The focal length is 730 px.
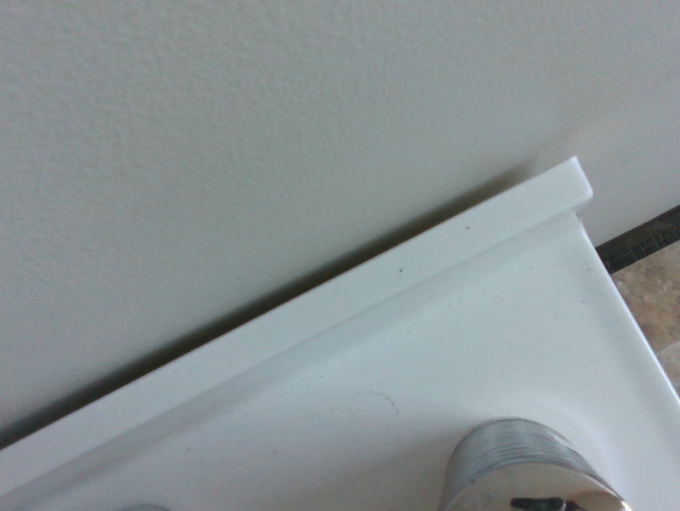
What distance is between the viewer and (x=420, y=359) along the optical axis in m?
0.345

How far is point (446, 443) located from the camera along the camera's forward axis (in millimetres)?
340

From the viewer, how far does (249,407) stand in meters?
0.353

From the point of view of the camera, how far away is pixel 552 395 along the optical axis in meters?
0.335

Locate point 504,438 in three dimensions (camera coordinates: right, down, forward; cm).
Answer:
(6.5, 7.3, 29.2)

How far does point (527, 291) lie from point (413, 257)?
69mm

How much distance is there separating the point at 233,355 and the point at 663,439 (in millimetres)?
194

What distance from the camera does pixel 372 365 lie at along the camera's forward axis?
0.348 m

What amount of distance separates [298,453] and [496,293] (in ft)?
0.393

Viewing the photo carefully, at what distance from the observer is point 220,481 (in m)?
0.353

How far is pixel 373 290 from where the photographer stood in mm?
312

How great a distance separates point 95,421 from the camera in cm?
32.7

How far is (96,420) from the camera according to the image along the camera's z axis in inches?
12.87

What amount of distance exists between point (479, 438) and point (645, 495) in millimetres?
83

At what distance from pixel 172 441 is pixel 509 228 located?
0.188 metres

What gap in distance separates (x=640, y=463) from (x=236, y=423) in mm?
185

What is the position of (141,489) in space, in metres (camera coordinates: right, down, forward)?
(-0.095, 0.112, 0.358)

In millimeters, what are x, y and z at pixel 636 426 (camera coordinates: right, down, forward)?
(133, 77, 329)
